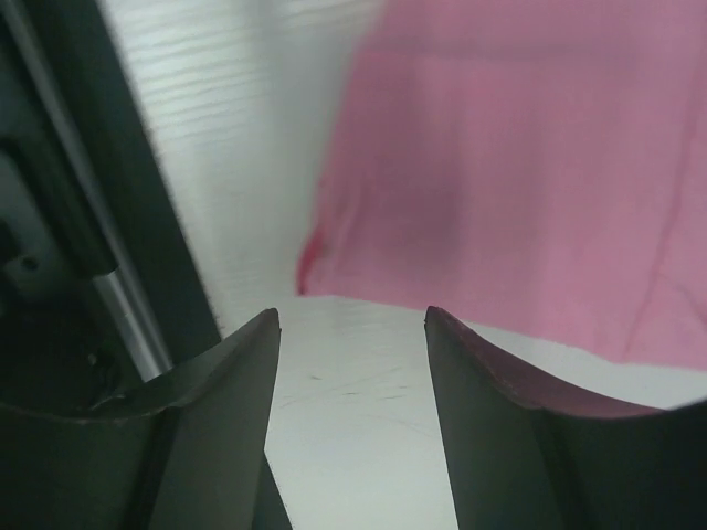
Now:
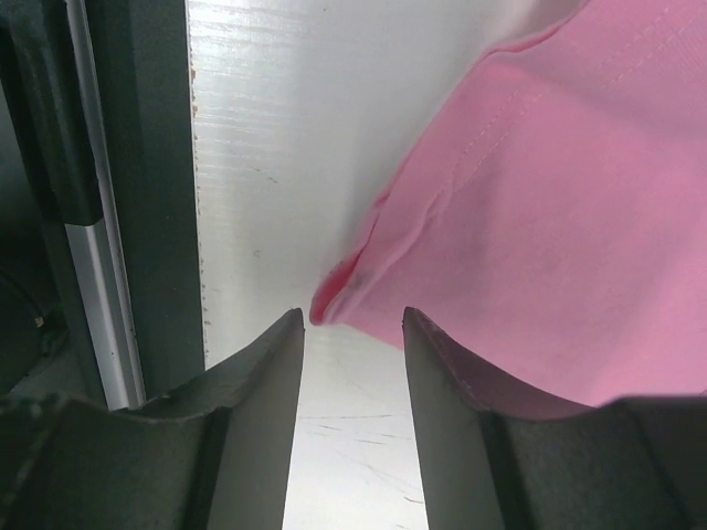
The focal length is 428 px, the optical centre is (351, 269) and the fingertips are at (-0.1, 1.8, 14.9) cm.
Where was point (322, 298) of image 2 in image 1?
[303, 274]
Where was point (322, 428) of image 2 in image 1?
[341, 395]
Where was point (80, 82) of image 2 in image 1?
[74, 166]
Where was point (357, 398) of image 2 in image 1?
[365, 357]
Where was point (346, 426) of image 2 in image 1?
[364, 388]
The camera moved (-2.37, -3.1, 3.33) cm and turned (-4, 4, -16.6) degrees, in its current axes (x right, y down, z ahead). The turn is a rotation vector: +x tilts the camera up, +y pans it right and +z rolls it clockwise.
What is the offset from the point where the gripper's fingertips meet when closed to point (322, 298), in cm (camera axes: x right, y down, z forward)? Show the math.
Same point in image 1: (303, 274)
Lens distortion: small
With the camera's turn undone = (303, 274) rotated by (4, -4, 16.6) degrees = (278, 226)
Parallax in y = 226 − 298 = -72 px
Pixels from centre = 226 − 269 = -43 px
Depth = (focal length × move down − pixels from centre × move ahead) ÷ parallax = (428 × (-3.1) − (-43) × 3.33) ÷ (-72) = (-1326.8 − (-143.19)) ÷ (-72) = -1183.61 ÷ (-72) = 16.4 cm
Right of the camera = (x − centre x) × depth ÷ focal length = (322 − 351) × 16.4 ÷ 428 = -1.1 cm
Down from the camera = (y − centre y) × depth ÷ focal length = (298 − 269) × 16.4 ÷ 428 = 1.1 cm
From the fingertips = (right, down, depth) − fingertips = (-1.1, 1.1, 16.4) − (-0.1, 1.8, 14.9) = (-1.0, -0.7, 1.5) cm
Would the fingertips close on that exact spot? maybe
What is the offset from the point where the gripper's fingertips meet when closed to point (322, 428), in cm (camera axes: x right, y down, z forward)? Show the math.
Same point in image 1: (341, 395)
Lens distortion: small
With the camera's turn undone = (341, 395) rotated by (4, -4, 16.6) degrees = (281, 352)
Parallax in y = 352 − 428 = -76 px
Pixels from centre = 352 − 269 = 83 px
Depth = (focal length × move down − pixels from centre × move ahead) ÷ parallax = (428 × (-3.1) − 83 × 3.33) ÷ (-76) = (-1326.8 − 276.39) ÷ (-76) = -1603.19 ÷ (-76) = 21.1 cm
Right of the camera = (x − centre x) × depth ÷ focal length = (322 − 351) × 21.1 ÷ 428 = -1.4 cm
Down from the camera = (y − centre y) × depth ÷ focal length = (428 − 269) × 21.1 ÷ 428 = 7.8 cm
From the fingertips = (right, down, depth) − fingertips = (-1.4, 7.8, 21.1) − (-0.1, 1.8, 14.9) = (-1.3, 6.0, 6.2) cm
Would the fingertips close on that exact spot? no
